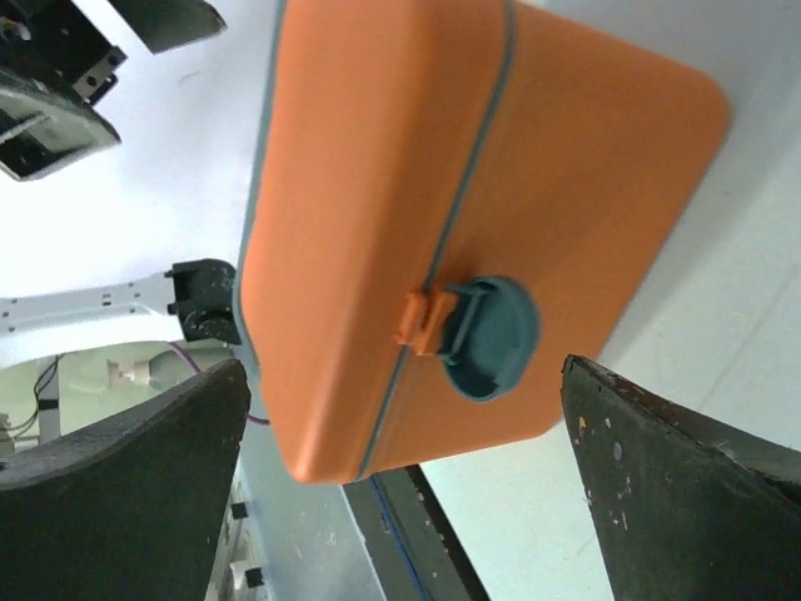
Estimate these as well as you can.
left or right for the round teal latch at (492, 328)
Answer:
Right, no doubt.
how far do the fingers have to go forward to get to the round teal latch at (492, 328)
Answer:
0.034 metres in the pointing direction.
